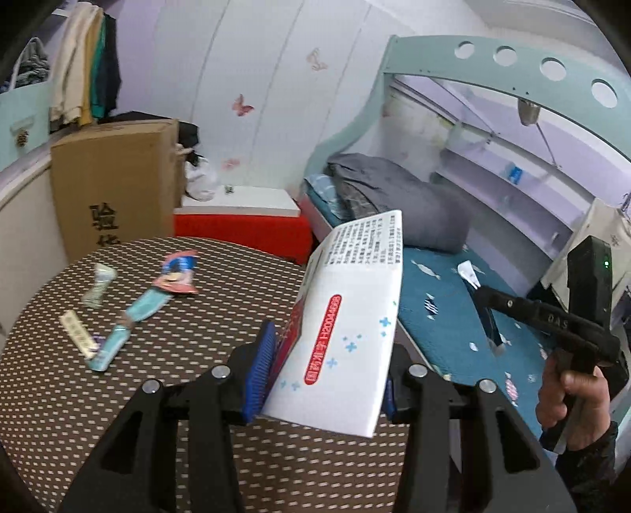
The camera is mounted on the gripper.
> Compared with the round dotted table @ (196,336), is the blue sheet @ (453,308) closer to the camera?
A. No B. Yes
A
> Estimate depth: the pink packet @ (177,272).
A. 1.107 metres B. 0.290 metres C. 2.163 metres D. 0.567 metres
B
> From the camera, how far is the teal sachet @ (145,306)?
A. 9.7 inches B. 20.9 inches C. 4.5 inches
A
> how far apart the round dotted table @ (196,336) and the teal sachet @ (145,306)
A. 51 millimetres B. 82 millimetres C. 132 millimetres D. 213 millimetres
B
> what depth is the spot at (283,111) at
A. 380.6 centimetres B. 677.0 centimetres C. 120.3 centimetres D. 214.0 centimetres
C
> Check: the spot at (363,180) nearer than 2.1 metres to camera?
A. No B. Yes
B
